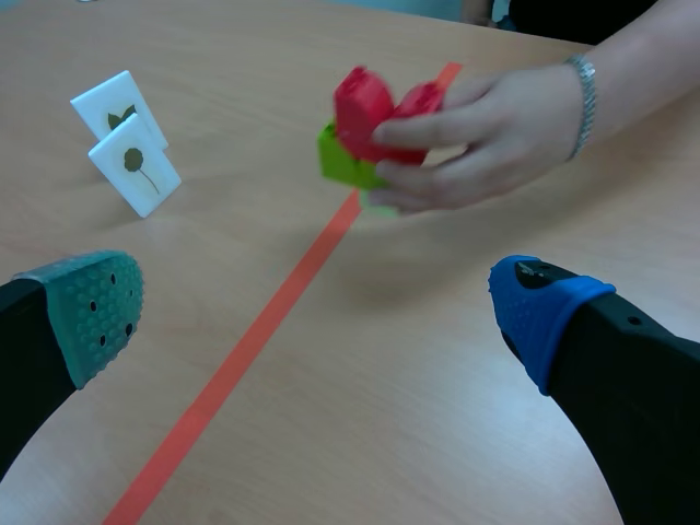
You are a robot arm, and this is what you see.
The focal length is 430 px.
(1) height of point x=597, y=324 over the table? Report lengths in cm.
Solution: It's 23.5 cm up.
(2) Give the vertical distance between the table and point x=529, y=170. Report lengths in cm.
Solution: Its height is 10.3 cm.
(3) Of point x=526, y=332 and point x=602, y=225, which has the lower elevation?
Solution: It's point x=602, y=225.
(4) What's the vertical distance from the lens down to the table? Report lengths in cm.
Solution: The camera is at 30.8 cm.
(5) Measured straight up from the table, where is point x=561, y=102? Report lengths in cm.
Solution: It's 13.8 cm up.
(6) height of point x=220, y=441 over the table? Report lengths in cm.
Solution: It's 0.0 cm up.
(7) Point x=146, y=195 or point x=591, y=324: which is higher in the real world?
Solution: It's point x=591, y=324.
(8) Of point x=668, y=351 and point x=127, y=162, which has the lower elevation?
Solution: Point x=127, y=162 is lower.
